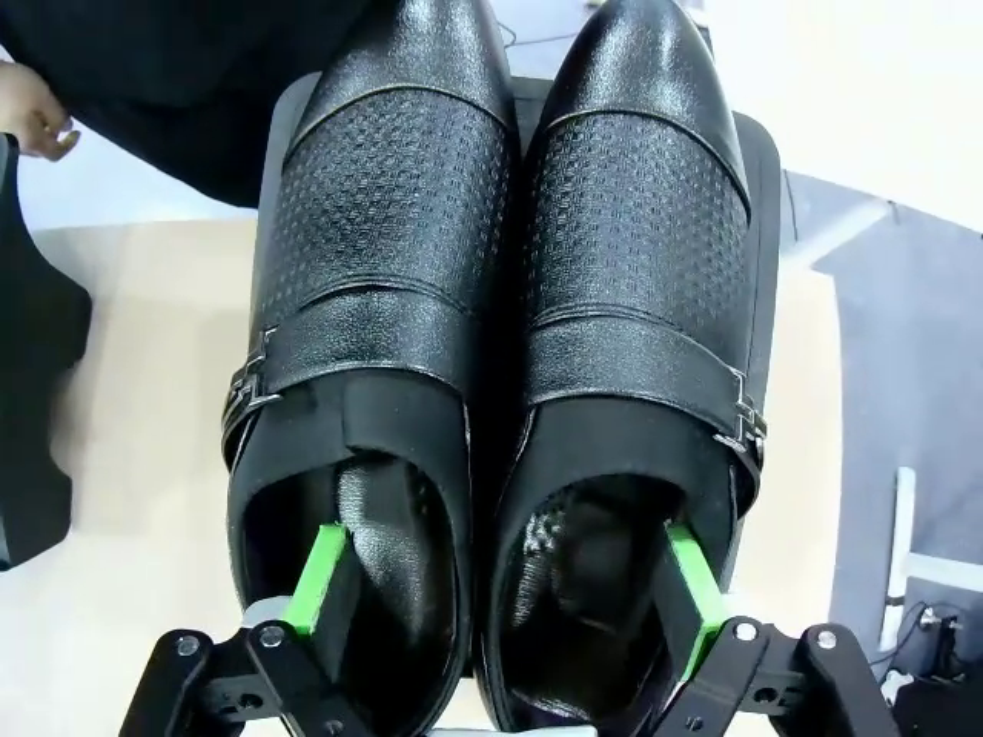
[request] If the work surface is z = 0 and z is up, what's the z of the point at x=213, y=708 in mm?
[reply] 206
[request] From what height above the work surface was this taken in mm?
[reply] 296
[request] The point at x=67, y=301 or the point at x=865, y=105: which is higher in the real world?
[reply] point at x=67, y=301
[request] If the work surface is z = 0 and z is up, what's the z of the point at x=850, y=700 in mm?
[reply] 220
